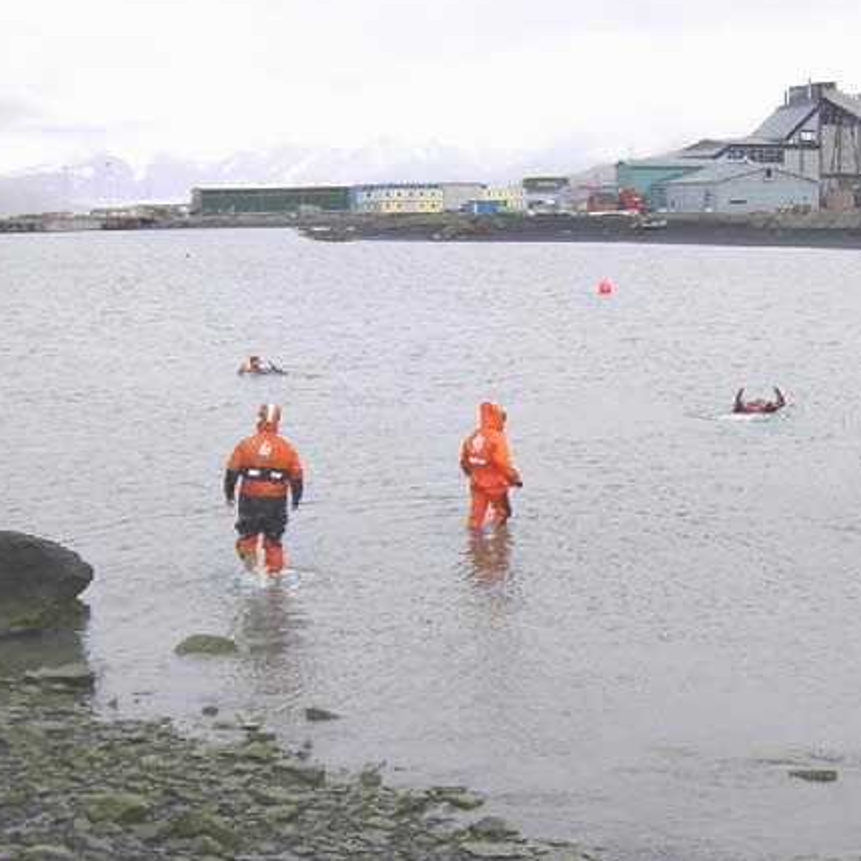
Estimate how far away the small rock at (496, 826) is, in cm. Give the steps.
Opposite edges: (469, 826), (517, 834)
Physical size: about 33.7 cm
Size in pixels = sqrt((517 - 469)^2 + (834 - 826)^2) = 49 px
Focal length: about 1630 px
Distance from the camera = focal length * physical size / size in pixels = 1630 * 33.7 / 49 = 1121.0 cm
